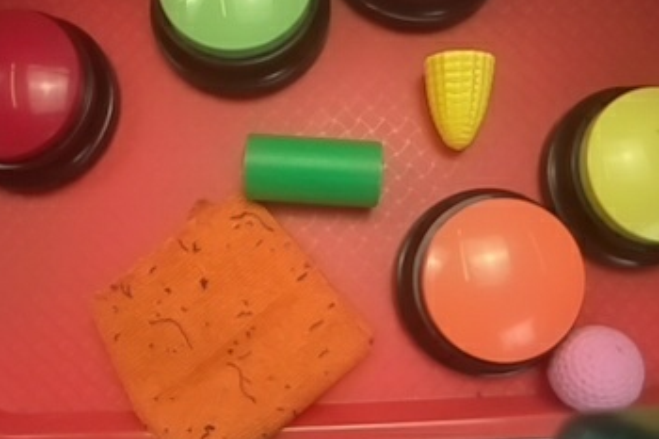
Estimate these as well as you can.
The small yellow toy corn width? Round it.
Around 1 in across.
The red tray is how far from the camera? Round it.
It's about 12 in away.
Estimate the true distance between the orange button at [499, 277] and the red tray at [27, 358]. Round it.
It's about 9 in.
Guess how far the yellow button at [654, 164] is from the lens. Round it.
The depth is 10 in.
